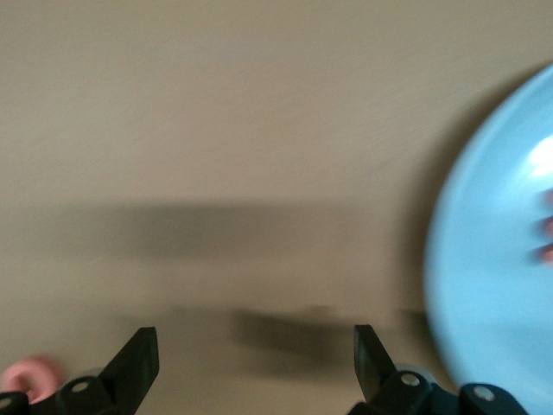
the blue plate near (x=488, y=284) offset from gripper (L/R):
right: 0.11 m
